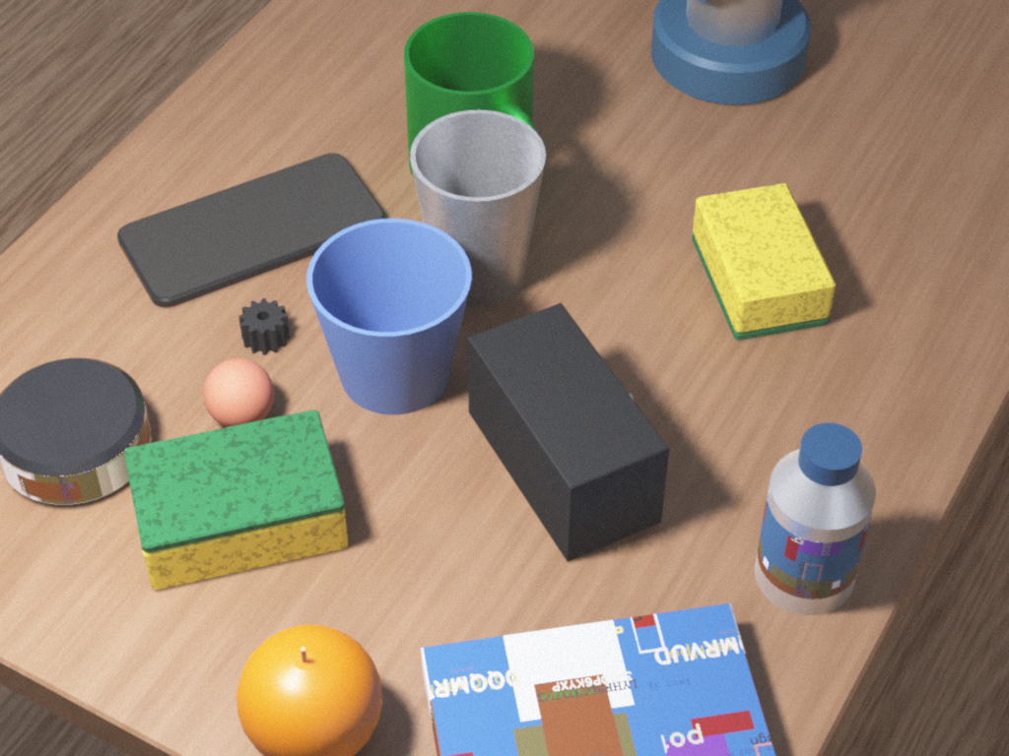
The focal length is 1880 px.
Give the depth of the box at (x=567, y=431) relative to the camera. Give it in inches. Answer: 38.8
Looking at this photo, what's the depth of the sponge at (x=235, y=499)? Give it in inches. Answer: 38.9
Which is farther out, the point at (x=697, y=657) or the point at (x=497, y=167)? Answer: point at (x=497, y=167)
